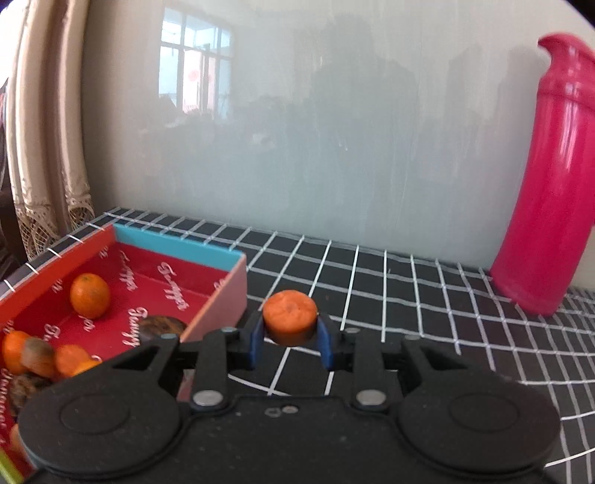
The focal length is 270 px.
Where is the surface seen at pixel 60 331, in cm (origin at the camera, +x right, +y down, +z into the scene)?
(-21.6, 7.3, 18.5)

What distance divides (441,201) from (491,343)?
0.21 metres

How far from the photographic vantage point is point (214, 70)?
13.50 inches

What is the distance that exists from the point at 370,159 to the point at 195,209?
0.30 metres

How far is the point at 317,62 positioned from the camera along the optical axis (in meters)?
0.31

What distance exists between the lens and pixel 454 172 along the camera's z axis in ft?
1.07

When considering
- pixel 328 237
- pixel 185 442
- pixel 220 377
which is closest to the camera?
pixel 185 442

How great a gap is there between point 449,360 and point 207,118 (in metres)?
0.43

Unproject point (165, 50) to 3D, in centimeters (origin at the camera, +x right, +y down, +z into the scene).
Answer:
(-21.1, -34.1, 33.9)

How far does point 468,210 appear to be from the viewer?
1.117 ft

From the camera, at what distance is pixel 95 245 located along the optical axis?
235mm

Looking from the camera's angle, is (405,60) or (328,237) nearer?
(405,60)

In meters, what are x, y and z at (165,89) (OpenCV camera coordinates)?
(-0.210, -0.275, 0.373)

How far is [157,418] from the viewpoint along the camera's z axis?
4.6 centimetres

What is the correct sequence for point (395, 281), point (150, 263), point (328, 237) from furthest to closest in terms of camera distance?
point (328, 237) → point (395, 281) → point (150, 263)

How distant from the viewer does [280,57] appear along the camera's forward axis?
12.41 inches

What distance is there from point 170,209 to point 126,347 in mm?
340

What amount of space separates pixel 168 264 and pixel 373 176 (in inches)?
11.15

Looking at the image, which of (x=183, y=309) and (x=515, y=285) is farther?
(x=515, y=285)

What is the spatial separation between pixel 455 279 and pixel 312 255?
0.634 feet

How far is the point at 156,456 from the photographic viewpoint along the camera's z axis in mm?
36

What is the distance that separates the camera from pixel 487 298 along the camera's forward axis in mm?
280
